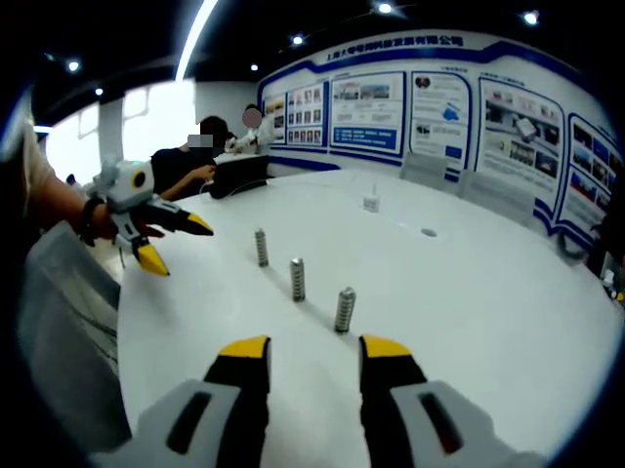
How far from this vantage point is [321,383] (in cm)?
14.9

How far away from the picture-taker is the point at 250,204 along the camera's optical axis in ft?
1.86

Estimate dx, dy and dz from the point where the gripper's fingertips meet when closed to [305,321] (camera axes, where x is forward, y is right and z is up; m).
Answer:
(0.091, -0.016, -0.027)

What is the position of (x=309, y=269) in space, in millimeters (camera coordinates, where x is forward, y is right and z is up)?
(302, -10, -42)

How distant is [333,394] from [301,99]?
3789 mm

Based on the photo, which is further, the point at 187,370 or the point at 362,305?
the point at 362,305

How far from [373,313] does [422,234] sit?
0.904 feet

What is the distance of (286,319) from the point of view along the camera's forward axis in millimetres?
217

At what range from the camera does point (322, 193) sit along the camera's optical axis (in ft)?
2.18

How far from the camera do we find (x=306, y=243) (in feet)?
1.22

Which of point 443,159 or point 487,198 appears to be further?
point 443,159

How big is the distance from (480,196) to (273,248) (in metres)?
0.96

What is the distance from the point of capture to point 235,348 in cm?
8.8

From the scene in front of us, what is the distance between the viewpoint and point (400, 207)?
22.70 inches

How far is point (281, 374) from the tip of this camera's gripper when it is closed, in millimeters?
75

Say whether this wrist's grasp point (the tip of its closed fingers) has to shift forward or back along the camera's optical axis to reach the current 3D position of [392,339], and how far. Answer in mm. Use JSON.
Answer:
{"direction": "forward", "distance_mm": 65}

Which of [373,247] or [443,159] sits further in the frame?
[443,159]

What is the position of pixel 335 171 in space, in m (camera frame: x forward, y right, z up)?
(1.078, 0.108, 0.385)

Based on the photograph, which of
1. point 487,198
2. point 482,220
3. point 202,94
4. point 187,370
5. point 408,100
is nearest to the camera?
point 187,370

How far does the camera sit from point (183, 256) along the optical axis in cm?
31.5

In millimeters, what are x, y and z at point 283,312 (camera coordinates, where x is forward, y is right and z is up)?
(227, -37, -83)

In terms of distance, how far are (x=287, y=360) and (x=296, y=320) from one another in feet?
0.17

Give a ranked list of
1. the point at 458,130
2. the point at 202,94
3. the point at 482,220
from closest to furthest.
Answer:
the point at 482,220
the point at 458,130
the point at 202,94

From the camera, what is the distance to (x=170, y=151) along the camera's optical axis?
867 millimetres

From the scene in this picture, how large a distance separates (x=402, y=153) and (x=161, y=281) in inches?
94.15

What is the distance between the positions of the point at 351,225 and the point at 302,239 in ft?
0.41

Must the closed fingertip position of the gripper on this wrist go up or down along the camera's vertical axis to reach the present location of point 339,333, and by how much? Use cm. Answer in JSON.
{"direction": "down", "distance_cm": 3.6}
